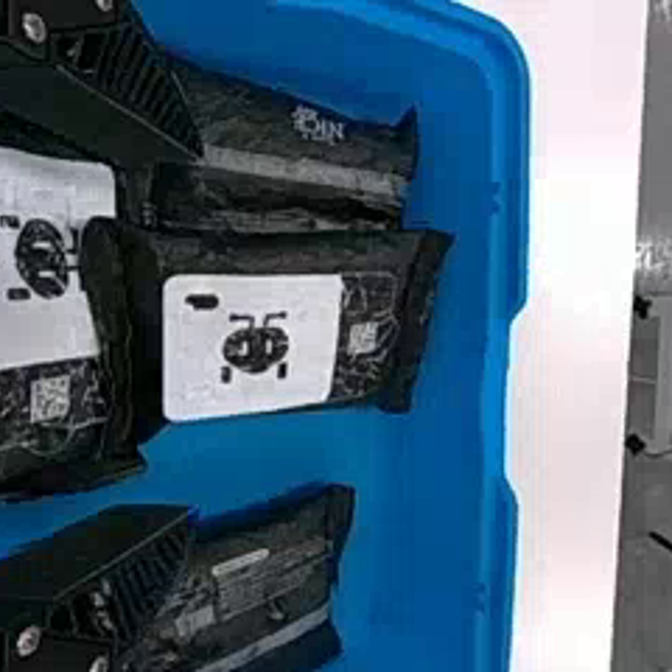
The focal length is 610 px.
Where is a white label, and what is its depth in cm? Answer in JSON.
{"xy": [21, 200], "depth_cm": 18.2}
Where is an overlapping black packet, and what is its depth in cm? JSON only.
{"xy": [306, 169], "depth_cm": 24.3}
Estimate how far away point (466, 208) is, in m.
0.27
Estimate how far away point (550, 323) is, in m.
0.39
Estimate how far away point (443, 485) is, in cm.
28.9
